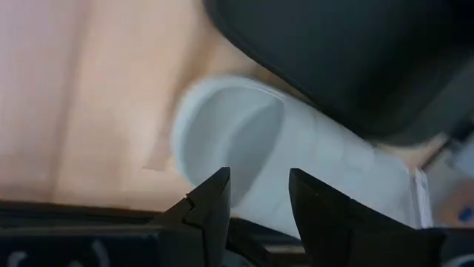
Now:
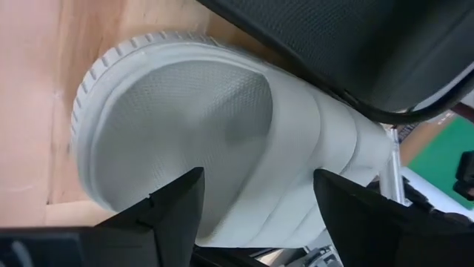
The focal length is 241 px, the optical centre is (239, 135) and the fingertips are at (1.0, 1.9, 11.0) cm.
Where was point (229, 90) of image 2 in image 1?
[259, 107]
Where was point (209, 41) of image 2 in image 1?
[251, 78]
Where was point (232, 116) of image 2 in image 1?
[261, 123]
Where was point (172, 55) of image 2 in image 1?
[228, 83]
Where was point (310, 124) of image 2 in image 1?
[306, 134]
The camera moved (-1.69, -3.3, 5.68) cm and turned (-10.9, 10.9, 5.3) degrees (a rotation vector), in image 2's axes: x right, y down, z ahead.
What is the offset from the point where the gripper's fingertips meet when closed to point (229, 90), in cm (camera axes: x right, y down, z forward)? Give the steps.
Match in image 1: (259, 107)
Lens distortion: small
Without the rotation = (259, 107) rotated by (10.9, -10.9, -5.3) degrees = (208, 59)
Shift in y = 59 − 90 = -31 px
Pixels from centre = 59 − 135 = -76 px
Depth = (focal length × move down − pixels from centre × move ahead) ÷ shift = (241 × (-3.3) − (-76) × 5.68) ÷ (-31) = (-795.3 − (-431.68)) ÷ (-31) = -363.62 ÷ (-31) = 11.7 cm
Right of the camera = (x − centre x) × depth ÷ focal length = (229 − 239) × 11.7 ÷ 241 = -0.5 cm
Down from the camera = (y − centre y) × depth ÷ focal length = (90 − 135) × 11.7 ÷ 241 = -2.2 cm
Offset = (right, down, depth) − fingertips = (-0.5, -2.2, 11.7) − (1.0, 1.9, 11.0) = (-1.5, -4.1, 0.7) cm
If I closed now, would that point be between the fingertips? no
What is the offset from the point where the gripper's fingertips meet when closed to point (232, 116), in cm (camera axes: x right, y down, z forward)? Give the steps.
Match in image 1: (261, 123)
Lens distortion: small
Without the rotation = (261, 123) rotated by (10.9, -10.9, -5.3) degrees = (211, 76)
Shift in y = 76 − 116 = -40 px
Pixels from centre = 76 − 135 = -59 px
Depth = (focal length × move down − pixels from centre × move ahead) ÷ shift = (241 × (-3.3) − (-59) × 5.68) ÷ (-40) = (-795.3 − (-335.12)) ÷ (-40) = -460.18 ÷ (-40) = 11.5 cm
Right of the camera = (x − centre x) × depth ÷ focal length = (232 − 239) × 11.5 ÷ 241 = -0.3 cm
Down from the camera = (y − centre y) × depth ÷ focal length = (116 − 135) × 11.5 ÷ 241 = -0.9 cm
Offset = (right, down, depth) − fingertips = (-0.3, -0.9, 11.5) − (1.0, 1.9, 11.0) = (-1.3, -2.8, 0.5) cm
If I closed now, would that point be between the fingertips? no
